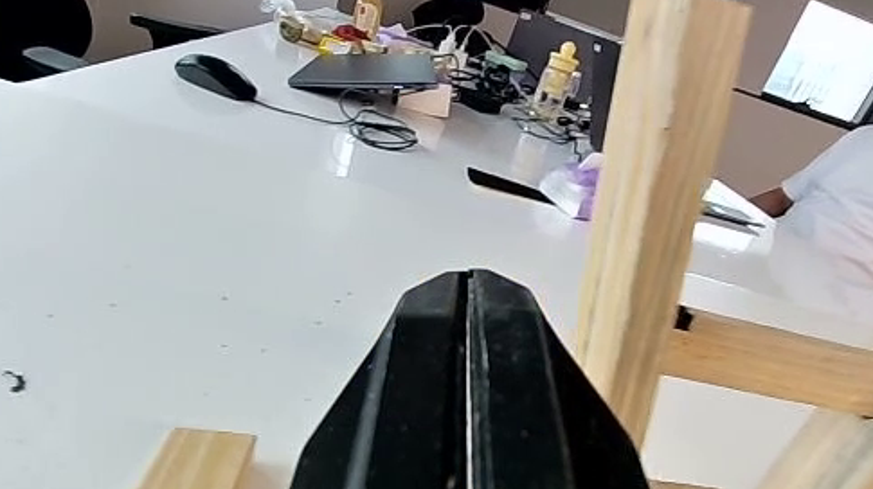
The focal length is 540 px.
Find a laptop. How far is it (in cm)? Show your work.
Position in the image: (332, 74)
Opposite edges: (295, 75), (434, 71)
Size in pixels = sqrt((434 - 295)^2 + (75 - 71)^2) = 139 px
Real size ≈ 23.6 cm
Distance from the camera = focal length * real size / size in pixels = 540 * 23.6 / 139 = 91.7 cm
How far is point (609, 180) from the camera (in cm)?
15.8
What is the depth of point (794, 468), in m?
0.228
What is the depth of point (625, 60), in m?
0.151
